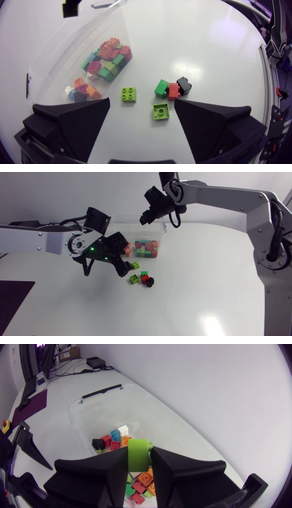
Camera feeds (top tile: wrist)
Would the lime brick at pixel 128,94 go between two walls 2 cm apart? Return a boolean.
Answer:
false
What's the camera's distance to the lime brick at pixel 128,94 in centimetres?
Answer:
about 23 cm
